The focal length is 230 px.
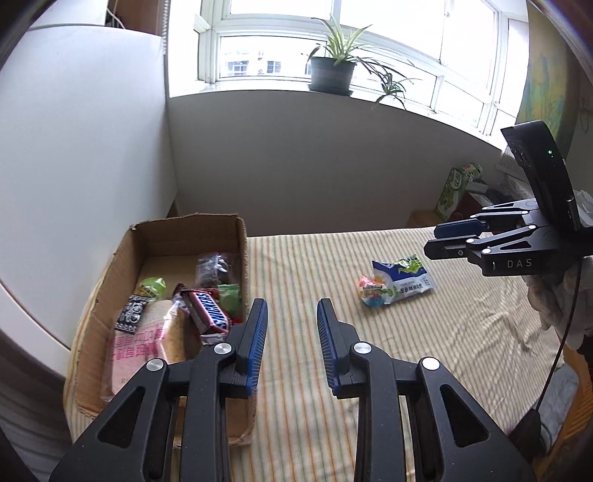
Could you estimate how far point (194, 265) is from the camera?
29.2 centimetres

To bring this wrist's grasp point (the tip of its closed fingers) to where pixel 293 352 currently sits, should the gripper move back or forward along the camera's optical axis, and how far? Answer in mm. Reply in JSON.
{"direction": "forward", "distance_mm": 93}

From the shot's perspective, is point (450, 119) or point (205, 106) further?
point (450, 119)

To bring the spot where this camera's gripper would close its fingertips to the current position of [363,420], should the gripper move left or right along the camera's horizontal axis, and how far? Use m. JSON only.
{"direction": "right", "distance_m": 0.021}

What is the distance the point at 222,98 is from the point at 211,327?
0.610 m

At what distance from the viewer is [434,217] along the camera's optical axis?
0.924 m

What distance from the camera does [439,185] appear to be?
855 mm

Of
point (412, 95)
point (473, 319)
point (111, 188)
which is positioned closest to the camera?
point (473, 319)

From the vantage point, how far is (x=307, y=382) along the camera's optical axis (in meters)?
0.199

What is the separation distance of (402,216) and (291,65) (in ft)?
3.553

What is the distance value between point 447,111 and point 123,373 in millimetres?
2194

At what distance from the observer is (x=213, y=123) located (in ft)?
1.862

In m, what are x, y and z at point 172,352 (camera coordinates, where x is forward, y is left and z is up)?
(0.163, 0.104, -0.092)

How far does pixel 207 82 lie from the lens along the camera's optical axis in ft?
3.184

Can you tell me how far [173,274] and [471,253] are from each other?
334mm

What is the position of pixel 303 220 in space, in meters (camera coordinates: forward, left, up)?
(0.871, -0.043, 0.100)

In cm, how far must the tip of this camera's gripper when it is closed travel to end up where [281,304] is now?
14.1

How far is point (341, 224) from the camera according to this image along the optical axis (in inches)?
36.03

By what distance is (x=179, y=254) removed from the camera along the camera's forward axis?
0.991ft

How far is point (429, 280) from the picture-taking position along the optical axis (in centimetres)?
29.9

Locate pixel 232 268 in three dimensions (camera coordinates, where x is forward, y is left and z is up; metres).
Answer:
(0.291, 0.078, -0.030)

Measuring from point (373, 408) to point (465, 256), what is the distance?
0.528ft

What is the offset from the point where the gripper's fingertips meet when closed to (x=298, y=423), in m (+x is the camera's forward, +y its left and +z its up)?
(0.034, -0.005, -0.130)

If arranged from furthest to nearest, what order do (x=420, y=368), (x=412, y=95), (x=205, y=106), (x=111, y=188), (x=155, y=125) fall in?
(x=412, y=95)
(x=205, y=106)
(x=155, y=125)
(x=111, y=188)
(x=420, y=368)

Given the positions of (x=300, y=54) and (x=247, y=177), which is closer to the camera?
(x=247, y=177)

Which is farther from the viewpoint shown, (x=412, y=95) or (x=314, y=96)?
(x=412, y=95)

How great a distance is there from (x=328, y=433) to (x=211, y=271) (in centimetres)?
21.3
